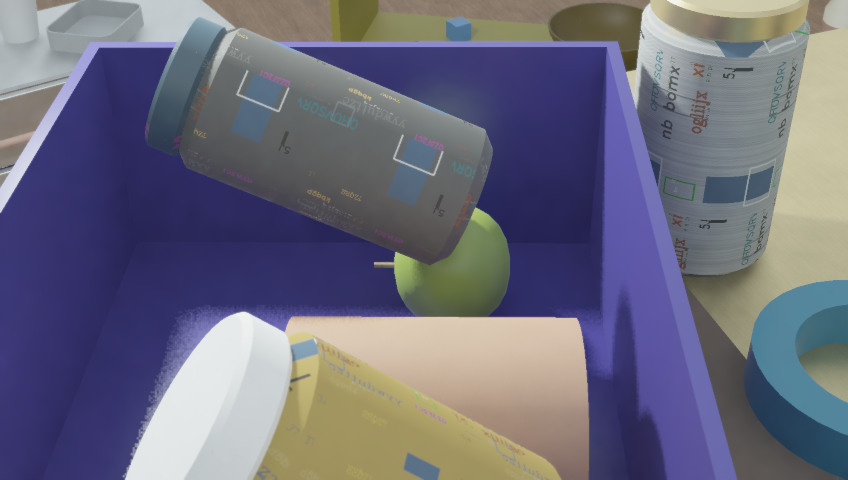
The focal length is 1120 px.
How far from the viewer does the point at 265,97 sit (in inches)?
17.75

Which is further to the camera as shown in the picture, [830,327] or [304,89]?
[830,327]

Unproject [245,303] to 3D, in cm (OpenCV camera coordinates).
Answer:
(-9.1, 3.2, 57.0)

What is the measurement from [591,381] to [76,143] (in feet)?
0.861

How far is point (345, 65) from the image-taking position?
0.550 meters

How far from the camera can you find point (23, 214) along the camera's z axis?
1.484ft

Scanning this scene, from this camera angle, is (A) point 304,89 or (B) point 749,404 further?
(B) point 749,404

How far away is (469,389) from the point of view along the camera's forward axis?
0.393 meters

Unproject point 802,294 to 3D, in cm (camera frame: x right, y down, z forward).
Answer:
(18.2, 2.6, 53.6)

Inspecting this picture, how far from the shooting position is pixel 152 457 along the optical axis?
302 millimetres

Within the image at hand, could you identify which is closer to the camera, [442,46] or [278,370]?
[278,370]

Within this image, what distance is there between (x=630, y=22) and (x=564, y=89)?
3.448 ft

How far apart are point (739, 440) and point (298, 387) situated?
0.274m

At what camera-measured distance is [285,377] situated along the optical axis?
0.281 m

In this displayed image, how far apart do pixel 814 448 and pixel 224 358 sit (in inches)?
11.44

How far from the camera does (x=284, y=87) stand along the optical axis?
0.454 meters

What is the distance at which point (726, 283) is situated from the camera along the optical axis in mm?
583

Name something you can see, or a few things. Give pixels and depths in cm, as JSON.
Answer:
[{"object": "jar", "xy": [319, 140], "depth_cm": 45.3}]
